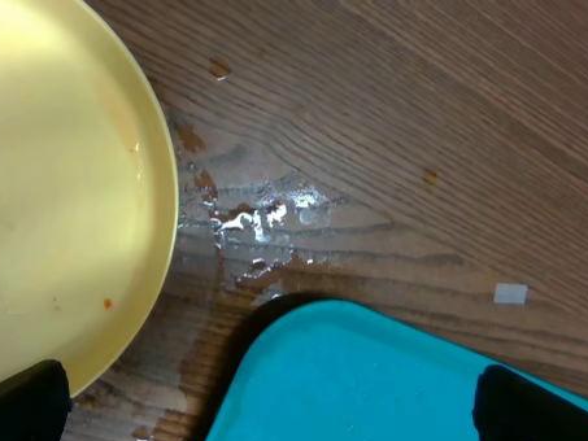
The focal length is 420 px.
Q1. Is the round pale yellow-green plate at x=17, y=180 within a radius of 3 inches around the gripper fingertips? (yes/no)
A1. No.

